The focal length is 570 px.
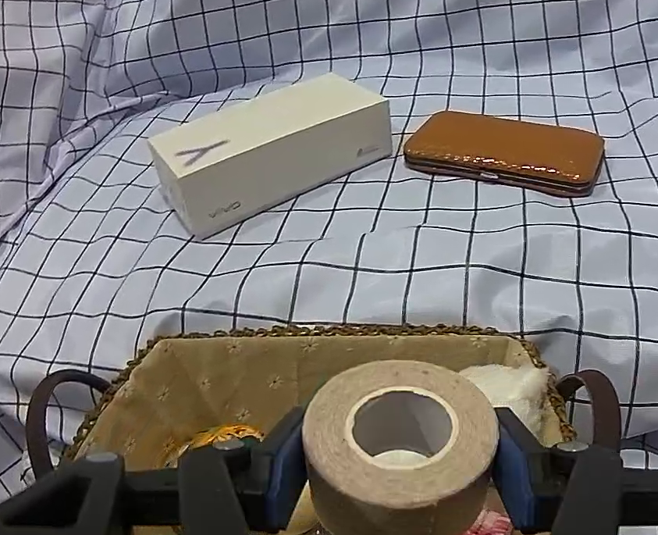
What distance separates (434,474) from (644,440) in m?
0.255

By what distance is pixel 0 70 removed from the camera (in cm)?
50.3

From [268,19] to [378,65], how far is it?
13.5cm

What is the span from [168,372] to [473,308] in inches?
7.34

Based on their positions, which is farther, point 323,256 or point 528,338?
point 323,256

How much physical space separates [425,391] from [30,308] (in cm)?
39.0

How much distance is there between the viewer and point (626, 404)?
292 millimetres

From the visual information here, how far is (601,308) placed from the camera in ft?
1.017

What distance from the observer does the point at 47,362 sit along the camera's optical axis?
0.371 metres

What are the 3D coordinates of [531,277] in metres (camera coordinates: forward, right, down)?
(0.336, 0.120, 0.006)

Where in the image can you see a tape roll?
(401,456)

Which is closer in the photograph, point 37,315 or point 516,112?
point 37,315

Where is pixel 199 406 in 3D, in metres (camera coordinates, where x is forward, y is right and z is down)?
(0.355, -0.082, 0.086)

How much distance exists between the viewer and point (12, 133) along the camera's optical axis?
1.730ft

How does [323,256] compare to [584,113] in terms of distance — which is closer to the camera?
[323,256]

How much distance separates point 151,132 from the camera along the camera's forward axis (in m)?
0.587

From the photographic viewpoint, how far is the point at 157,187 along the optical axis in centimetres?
50.5

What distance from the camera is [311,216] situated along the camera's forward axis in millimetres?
432
